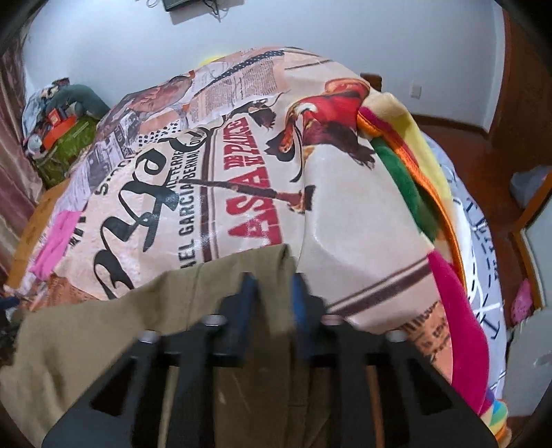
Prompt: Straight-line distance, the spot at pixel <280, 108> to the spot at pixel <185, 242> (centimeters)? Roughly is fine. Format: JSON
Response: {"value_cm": 21}

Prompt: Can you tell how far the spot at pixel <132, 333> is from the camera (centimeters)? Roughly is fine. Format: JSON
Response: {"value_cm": 11}

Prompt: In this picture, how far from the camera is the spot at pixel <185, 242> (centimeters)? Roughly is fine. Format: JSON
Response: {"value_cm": 15}

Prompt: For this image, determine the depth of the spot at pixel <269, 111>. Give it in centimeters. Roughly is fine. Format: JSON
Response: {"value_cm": 27}

